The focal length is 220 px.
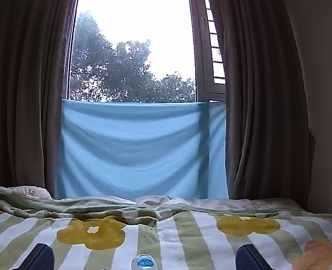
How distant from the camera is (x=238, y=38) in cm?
129.4

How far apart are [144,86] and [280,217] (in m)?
1.098

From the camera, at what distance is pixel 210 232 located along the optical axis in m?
0.682

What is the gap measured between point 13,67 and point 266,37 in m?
1.625

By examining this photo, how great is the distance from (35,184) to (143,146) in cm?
68.6

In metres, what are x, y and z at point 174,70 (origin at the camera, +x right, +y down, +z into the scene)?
(0.064, -0.446, 1.465)

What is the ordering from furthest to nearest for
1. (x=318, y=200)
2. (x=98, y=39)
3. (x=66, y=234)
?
(x=98, y=39) → (x=318, y=200) → (x=66, y=234)

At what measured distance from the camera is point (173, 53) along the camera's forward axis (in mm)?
1475

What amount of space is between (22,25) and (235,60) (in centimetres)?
140.3

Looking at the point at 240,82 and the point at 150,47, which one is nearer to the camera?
the point at 240,82

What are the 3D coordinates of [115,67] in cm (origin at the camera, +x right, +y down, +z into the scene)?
(-32.2, -46.4, 139.7)

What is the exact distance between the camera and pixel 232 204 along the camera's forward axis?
3.623 ft

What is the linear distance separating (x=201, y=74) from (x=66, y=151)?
3.326 feet

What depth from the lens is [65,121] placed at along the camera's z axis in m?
1.248

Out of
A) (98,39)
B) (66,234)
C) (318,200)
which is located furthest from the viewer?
(98,39)

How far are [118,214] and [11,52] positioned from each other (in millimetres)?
1219

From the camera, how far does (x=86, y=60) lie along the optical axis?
136.6 centimetres

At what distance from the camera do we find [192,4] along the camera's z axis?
1504 millimetres

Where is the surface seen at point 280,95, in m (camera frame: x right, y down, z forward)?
(0.752, -0.294, 1.289)

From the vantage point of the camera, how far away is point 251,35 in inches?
49.73

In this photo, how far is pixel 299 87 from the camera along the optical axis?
1276mm

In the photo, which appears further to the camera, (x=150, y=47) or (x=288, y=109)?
(x=150, y=47)

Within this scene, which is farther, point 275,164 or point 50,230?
point 275,164
